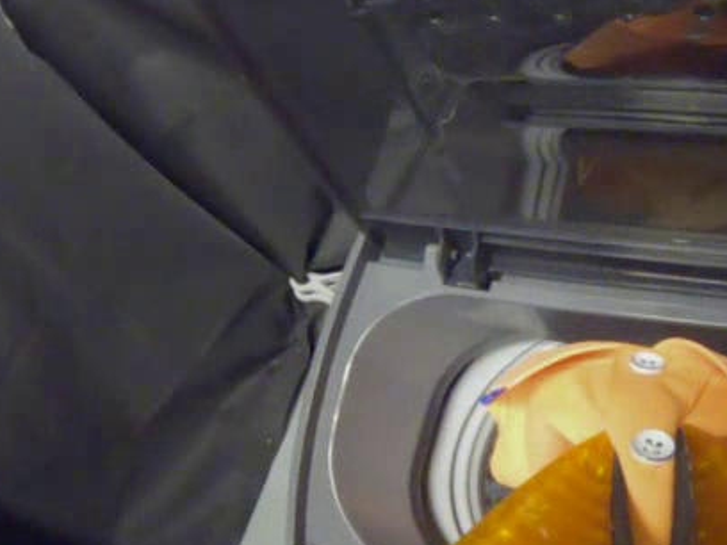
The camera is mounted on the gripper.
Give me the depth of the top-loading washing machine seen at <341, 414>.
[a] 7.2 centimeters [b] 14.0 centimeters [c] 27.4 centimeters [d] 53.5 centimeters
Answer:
c
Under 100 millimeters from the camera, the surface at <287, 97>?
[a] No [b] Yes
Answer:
a
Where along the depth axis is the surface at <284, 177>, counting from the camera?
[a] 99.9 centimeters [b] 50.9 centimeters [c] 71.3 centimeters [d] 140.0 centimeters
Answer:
a
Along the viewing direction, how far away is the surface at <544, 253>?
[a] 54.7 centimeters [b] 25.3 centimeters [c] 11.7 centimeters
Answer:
b
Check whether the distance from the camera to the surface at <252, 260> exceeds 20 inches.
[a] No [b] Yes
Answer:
b
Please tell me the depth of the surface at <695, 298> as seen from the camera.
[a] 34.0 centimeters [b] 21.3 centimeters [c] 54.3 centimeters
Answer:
b
